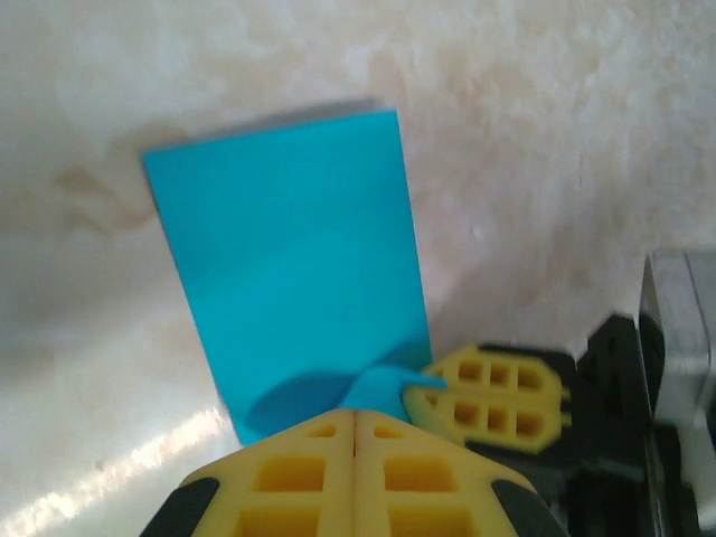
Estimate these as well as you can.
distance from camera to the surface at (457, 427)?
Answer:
6.7in.
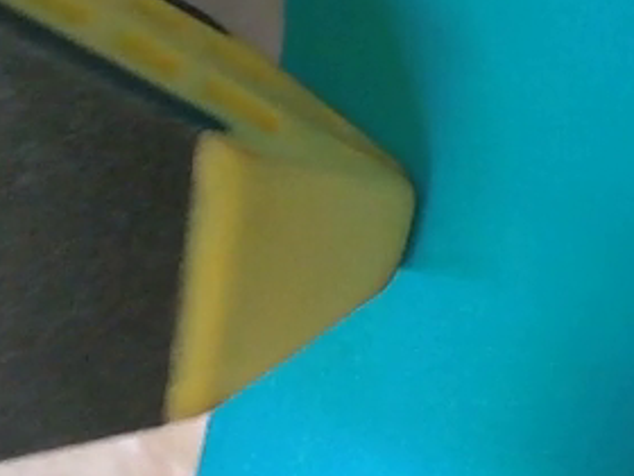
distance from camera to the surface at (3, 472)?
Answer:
7.8in.
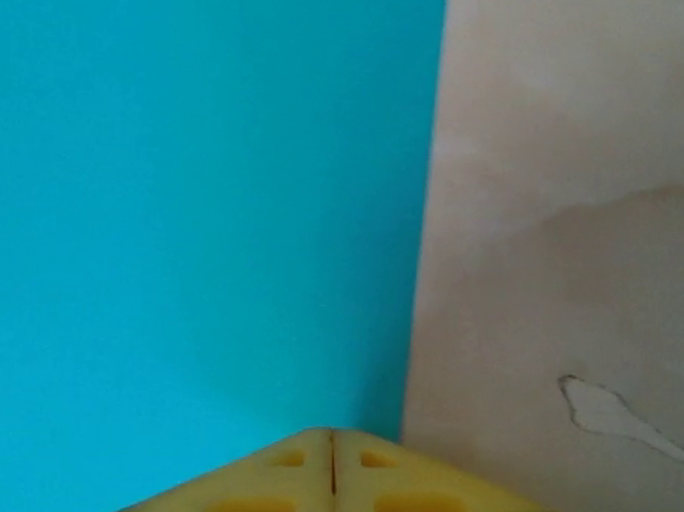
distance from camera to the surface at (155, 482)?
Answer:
5.0in.
